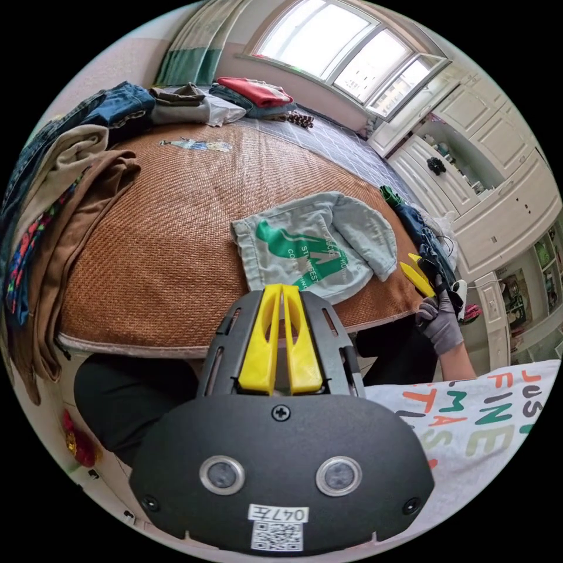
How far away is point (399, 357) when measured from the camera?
0.444 metres

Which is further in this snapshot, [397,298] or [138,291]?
[397,298]

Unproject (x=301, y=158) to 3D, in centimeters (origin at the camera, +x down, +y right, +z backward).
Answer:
(-50.4, 6.8, -53.1)

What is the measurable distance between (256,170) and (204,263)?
0.313 meters

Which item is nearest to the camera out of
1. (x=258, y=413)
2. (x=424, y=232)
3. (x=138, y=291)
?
(x=258, y=413)

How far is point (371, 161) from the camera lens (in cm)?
124.5

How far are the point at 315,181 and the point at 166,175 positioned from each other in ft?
1.462

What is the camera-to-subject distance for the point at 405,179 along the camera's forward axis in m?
1.337

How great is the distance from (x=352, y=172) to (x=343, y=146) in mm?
618

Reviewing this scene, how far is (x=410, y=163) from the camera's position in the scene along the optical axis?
4.054 ft

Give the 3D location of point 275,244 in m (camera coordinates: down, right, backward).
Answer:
(-0.074, -0.014, -0.278)

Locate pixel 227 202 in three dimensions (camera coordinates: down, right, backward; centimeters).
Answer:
(-16.5, -11.1, -28.7)

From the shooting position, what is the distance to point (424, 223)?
0.848 m

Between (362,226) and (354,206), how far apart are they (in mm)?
59

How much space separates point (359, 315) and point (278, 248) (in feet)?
0.757

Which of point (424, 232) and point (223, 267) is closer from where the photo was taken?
point (223, 267)

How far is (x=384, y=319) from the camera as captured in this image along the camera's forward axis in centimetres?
38.5

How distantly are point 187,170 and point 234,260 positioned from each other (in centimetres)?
25.3

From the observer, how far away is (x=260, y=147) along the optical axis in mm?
441

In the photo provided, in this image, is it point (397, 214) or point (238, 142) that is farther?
point (397, 214)

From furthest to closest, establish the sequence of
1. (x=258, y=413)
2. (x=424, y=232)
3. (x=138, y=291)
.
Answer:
1. (x=424, y=232)
2. (x=138, y=291)
3. (x=258, y=413)

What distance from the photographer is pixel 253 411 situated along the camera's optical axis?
0.049 meters

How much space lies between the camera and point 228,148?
0.367 metres
